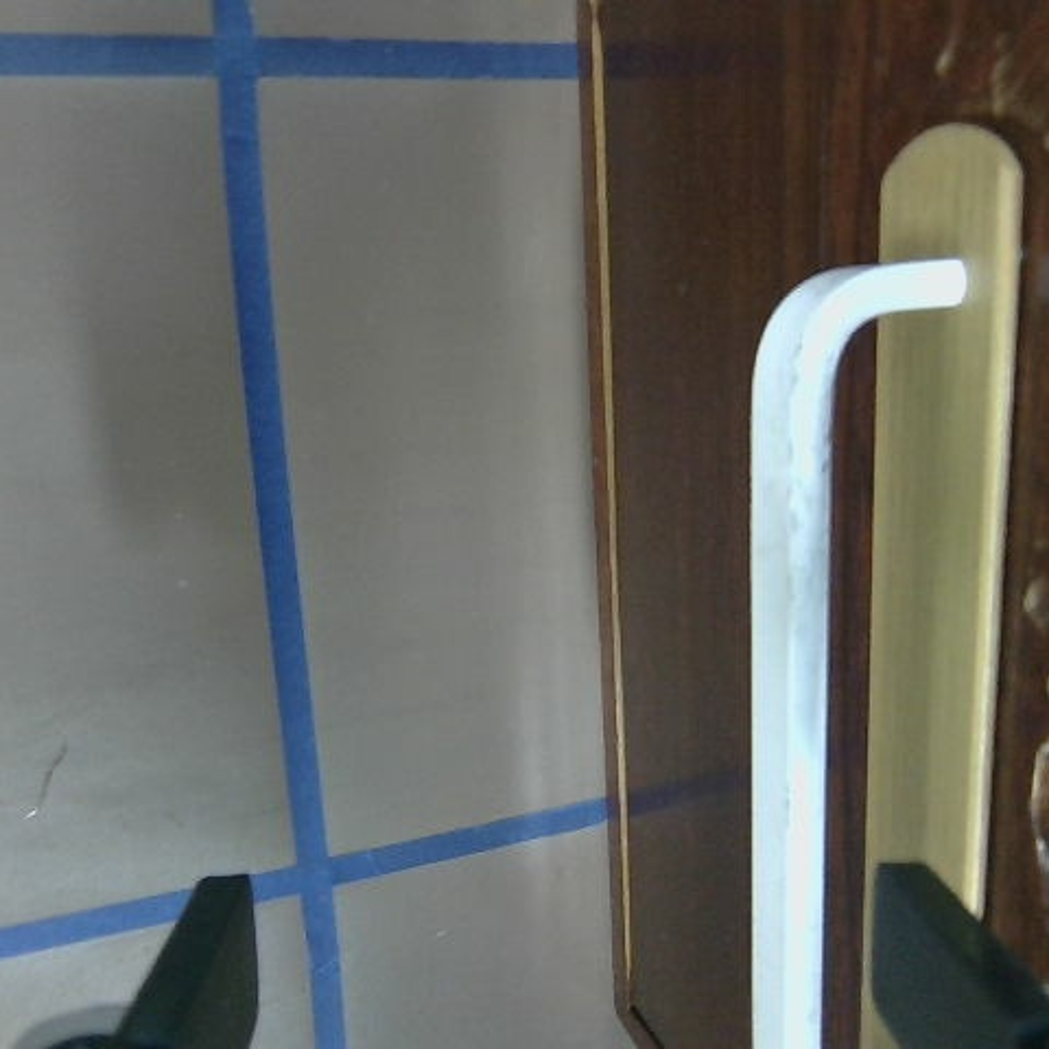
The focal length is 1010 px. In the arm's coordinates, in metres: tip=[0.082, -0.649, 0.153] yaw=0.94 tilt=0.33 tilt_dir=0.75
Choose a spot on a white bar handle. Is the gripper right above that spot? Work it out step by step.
White bar handle: pixel (785, 658)
Spot straight below the gripper: (355, 634)
Gap right in the picture ≈ 0.045 m
Gap up in the picture ≈ 0.032 m (measured parallel to the ground, though from here the point appears below the landing spot)
Picture right, in the arm's axes = (cos(yaw), sin(yaw)) = (cos(0.94), sin(0.94)) = (0.590, 0.808)
Picture up, in the arm's axes = (-sin(yaw), cos(yaw)) = (-0.808, 0.590)
Move = gap right * picture right + gap up * picture up = 0.045 * (0.590, 0.808) + 0.032 * (-0.808, 0.590) = (0.001, 0.055) m
New position = tip + move = (0.082, -0.649) + (0.001, 0.055) = (0.083, -0.594) m
Length of the move = sqrt(0.001^2 + 0.055^2) = 0.055 m
Lined up (within 0.02 m)? 0.055 >= 0.02, so no
